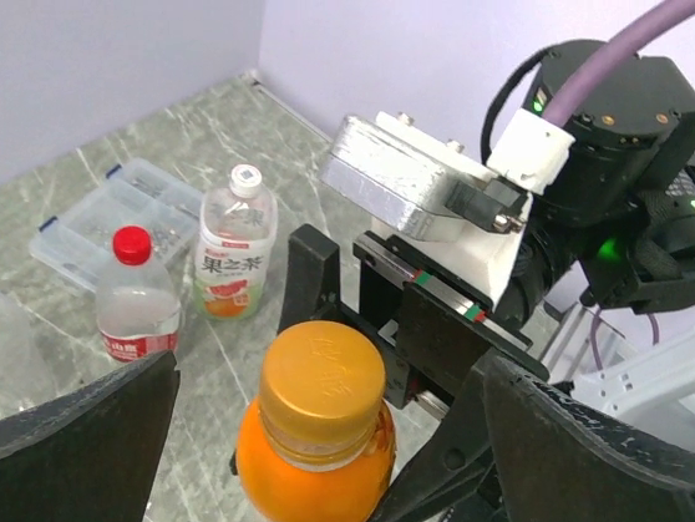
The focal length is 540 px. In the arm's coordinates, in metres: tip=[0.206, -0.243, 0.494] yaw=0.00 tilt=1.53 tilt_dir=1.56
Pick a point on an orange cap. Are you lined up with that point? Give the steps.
Orange cap: at (323, 376)
Spot straight below the gripper: (315, 391)
Gap right in the image: about 0.002 m
Gap up in the image: about 0.006 m
Image right, in the arm's axes = (cos(yaw), sin(yaw)) = (cos(0.00), sin(0.00)) = (1.000, 0.000)
Image up, in the arm's axes = (-sin(yaw), cos(yaw)) = (0.000, 1.000)
Move = gap right * image right + gap up * image up = 0.002 * (1.000, 0.000) + 0.006 * (0.000, 1.000) = (0.002, 0.006) m
Target = tip + move = (0.206, -0.243) + (0.002, 0.006) = (0.208, -0.237) m
Length of the move = sqrt(0.002^2 + 0.006^2) = 0.006 m
Lined up (within 0.02 m)? 0.006 < 0.02, so yes
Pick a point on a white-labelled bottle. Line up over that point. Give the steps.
White-labelled bottle: at (233, 247)
Spot straight below the gripper: (315, 391)
Gap right in the image: about -0.036 m
Gap up in the image: about 0.305 m
Image right, in the arm's axes = (cos(yaw), sin(yaw)) = (cos(0.00), sin(0.00)) = (1.000, 0.000)
Image up, in the arm's axes = (-sin(yaw), cos(yaw)) = (0.000, 1.000)
Move = gap right * image right + gap up * image up = -0.036 * (1.000, 0.000) + 0.305 * (0.000, 1.000) = (-0.036, 0.305) m
Target = tip + move = (0.206, -0.243) + (-0.036, 0.305) = (0.170, 0.062) m
Length of the move = sqrt((-0.036)^2 + 0.305^2) = 0.307 m
Lined up before moving (within 0.02 m)? 0.307 >= 0.02, so no
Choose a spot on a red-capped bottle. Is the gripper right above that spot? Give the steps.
Red-capped bottle: at (136, 312)
Spot straight below the gripper: (315, 391)
Gap right in the image: about -0.115 m
Gap up in the image: about 0.225 m
Image right, in the arm's axes = (cos(yaw), sin(yaw)) = (cos(0.00), sin(0.00)) = (1.000, 0.000)
Image up, in the arm's axes = (-sin(yaw), cos(yaw)) = (0.000, 1.000)
Move = gap right * image right + gap up * image up = -0.115 * (1.000, 0.000) + 0.225 * (0.000, 1.000) = (-0.115, 0.225) m
Target = tip + move = (0.206, -0.243) + (-0.115, 0.225) = (0.091, -0.018) m
Length of the move = sqrt((-0.115)^2 + 0.225^2) = 0.253 m
Lined up (within 0.02 m)? 0.253 >= 0.02, so no
